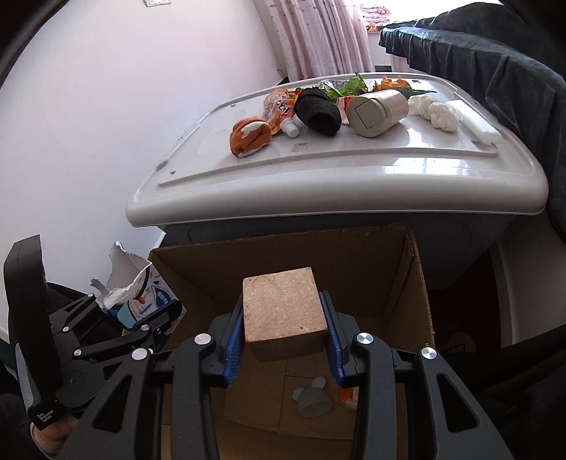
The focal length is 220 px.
Suppose the robot wants the beige canister at x=376, y=111 dead centre in its view. Should it rotate the camera left or right?
=> right
Suppose the brown block at x=283, y=311 were placed in the beige canister at x=376, y=111's spot. Would it appear larger in the camera image than it does now?
=> no
To put a marker next to the beige canister at x=376, y=111 on the side nearest the brown block at x=283, y=311, should it go on the right or left of the beige canister at x=376, y=111 in the photo?
=> left
If a card slides sideways across the lens and the white bin lid at x=353, y=177 is still visible after the orange sock at x=249, y=136 is hidden, which side did the card come from, left or right?
=> left
